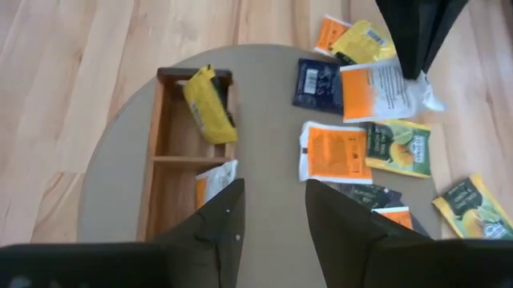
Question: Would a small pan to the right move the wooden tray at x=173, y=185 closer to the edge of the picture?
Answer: yes

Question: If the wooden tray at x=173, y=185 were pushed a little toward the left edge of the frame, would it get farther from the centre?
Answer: yes

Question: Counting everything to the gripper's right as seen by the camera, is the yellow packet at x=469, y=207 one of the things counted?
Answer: yes

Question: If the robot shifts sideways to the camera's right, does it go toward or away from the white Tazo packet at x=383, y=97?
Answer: toward

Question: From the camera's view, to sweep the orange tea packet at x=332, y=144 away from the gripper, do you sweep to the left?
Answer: no

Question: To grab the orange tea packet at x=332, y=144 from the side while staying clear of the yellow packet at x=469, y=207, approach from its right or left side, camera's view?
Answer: left

